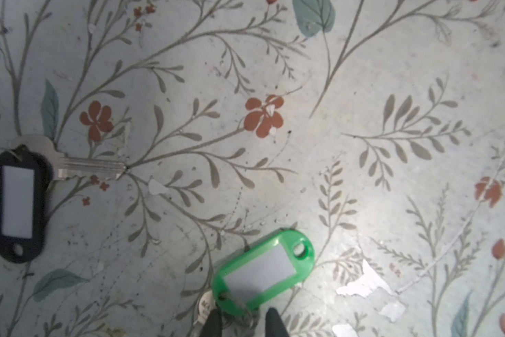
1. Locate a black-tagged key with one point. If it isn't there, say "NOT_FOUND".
x=18, y=201
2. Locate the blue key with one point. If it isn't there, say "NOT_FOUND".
NOT_FOUND
